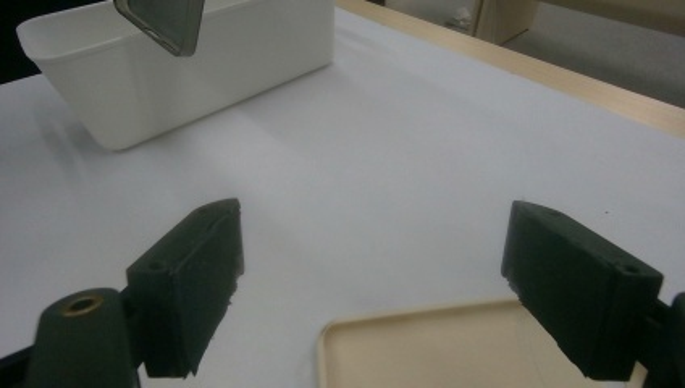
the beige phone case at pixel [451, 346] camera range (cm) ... 19.5
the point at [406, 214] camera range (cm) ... 26.2
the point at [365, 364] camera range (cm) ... 19.1
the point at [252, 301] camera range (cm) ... 22.0
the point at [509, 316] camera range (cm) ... 20.6
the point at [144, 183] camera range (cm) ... 29.5
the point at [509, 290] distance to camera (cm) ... 21.7
